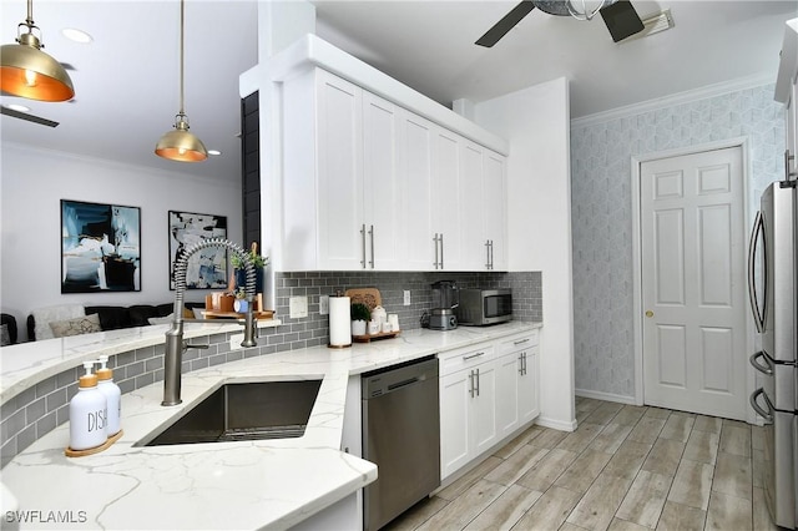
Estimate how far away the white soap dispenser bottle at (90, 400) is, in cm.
101.5
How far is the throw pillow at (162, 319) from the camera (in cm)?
534.6
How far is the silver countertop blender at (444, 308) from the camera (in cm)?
345.1
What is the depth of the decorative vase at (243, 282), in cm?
226.8
